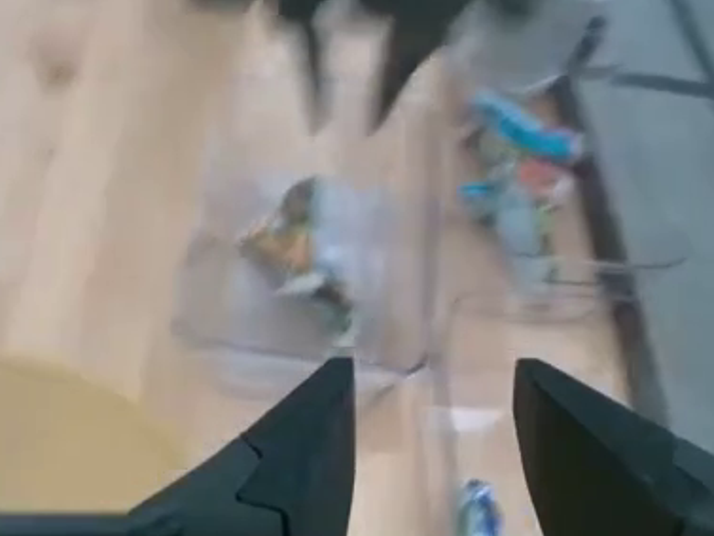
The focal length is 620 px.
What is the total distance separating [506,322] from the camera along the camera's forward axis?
52.8 centimetres

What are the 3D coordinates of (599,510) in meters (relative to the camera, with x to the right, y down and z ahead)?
(0.029, 0.029, 0.072)

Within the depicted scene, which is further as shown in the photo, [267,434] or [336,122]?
[336,122]

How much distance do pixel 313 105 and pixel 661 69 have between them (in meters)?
2.478

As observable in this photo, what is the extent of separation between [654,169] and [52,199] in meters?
2.037

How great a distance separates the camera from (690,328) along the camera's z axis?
172.8cm

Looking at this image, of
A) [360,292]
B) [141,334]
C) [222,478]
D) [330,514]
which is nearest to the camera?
[222,478]

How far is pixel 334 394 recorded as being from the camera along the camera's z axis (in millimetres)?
88

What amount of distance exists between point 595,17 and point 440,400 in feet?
1.278

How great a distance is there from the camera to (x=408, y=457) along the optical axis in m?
0.458

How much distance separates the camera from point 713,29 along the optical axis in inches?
104.49

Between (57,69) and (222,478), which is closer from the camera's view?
(222,478)

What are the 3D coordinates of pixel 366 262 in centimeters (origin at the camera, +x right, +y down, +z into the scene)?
(0.8, -0.5, 53.3)

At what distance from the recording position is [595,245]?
1.909 ft

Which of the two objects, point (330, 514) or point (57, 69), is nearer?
point (330, 514)

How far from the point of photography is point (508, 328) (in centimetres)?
52.5

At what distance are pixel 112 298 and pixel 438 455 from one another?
0.278 meters

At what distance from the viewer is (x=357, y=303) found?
510mm

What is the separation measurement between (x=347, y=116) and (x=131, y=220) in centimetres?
23.8

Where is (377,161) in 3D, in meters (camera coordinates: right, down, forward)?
(0.020, -0.102, 0.597)

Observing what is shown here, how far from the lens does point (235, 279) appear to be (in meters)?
0.499

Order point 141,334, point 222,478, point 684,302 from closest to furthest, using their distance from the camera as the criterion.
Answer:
1. point 222,478
2. point 141,334
3. point 684,302

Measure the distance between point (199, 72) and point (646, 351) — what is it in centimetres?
49.2
